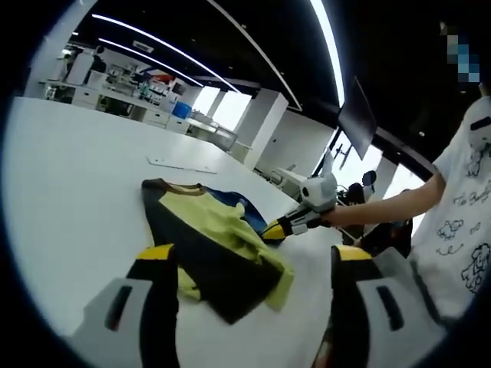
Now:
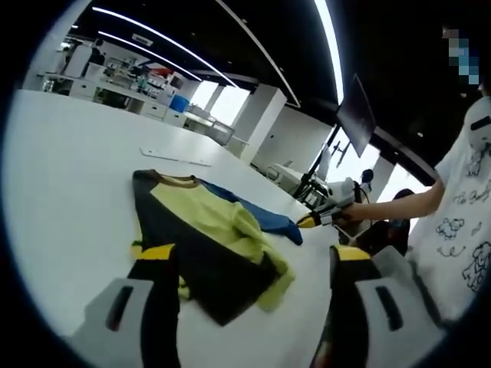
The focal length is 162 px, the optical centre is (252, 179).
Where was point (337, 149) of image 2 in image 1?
[340, 151]
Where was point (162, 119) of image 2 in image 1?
[165, 126]
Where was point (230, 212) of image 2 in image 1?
[235, 218]
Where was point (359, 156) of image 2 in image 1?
[361, 158]
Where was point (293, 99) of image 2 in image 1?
[294, 102]
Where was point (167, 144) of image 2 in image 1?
[172, 152]
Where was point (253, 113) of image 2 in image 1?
[255, 117]
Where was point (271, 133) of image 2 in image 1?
[274, 137]
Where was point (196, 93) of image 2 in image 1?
[198, 99]
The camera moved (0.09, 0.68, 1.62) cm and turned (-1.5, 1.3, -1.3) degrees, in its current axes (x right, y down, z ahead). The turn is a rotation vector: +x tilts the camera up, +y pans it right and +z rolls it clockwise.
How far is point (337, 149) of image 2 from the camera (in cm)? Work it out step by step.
Same point in image 1: (340, 151)
Lens distortion: too large to triangulate
Estimated depth ≈ 189.6 cm
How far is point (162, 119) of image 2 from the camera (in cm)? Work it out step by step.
Same point in image 1: (165, 126)
Lens distortion: too large to triangulate
Estimated depth ≈ 203.4 cm
